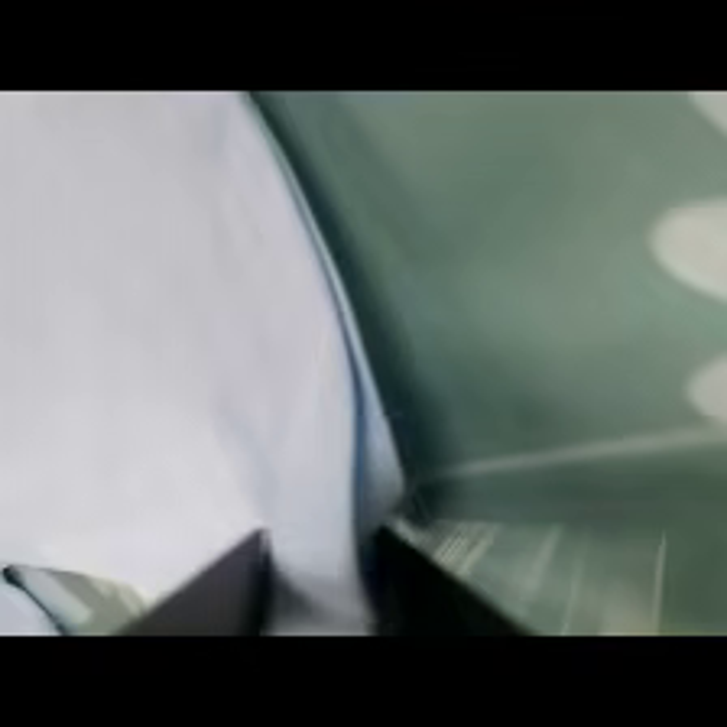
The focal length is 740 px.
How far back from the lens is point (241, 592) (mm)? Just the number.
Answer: 152
